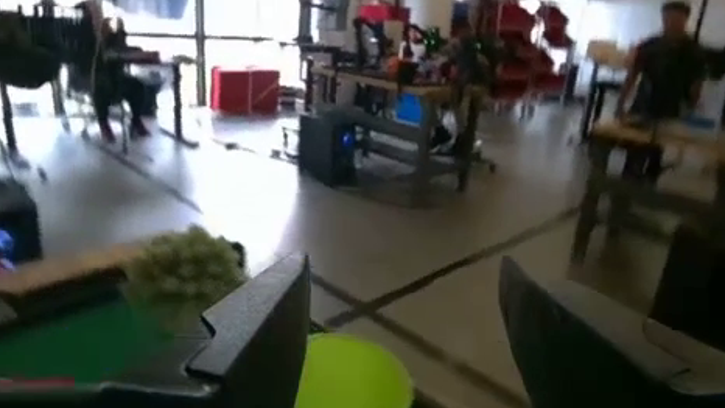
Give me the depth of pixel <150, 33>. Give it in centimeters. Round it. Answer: 423 centimeters
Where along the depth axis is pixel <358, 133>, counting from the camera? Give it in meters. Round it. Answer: 3.84 meters
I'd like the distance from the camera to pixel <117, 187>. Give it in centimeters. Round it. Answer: 352 centimeters
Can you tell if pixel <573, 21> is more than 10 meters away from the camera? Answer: nope
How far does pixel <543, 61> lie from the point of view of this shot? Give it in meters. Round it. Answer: 3.77 meters
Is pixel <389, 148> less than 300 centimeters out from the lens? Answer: nope
